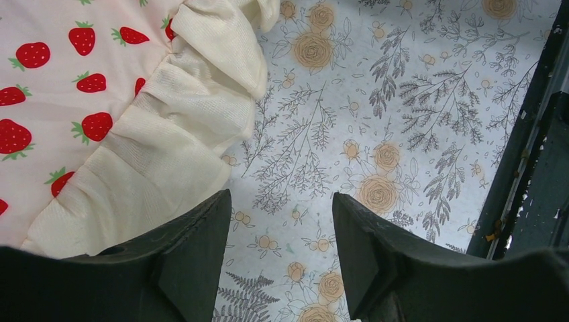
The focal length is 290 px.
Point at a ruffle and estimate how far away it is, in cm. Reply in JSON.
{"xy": [155, 169], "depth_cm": 18.1}
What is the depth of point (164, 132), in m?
0.184
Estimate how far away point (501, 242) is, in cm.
30.2
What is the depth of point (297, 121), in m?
0.311
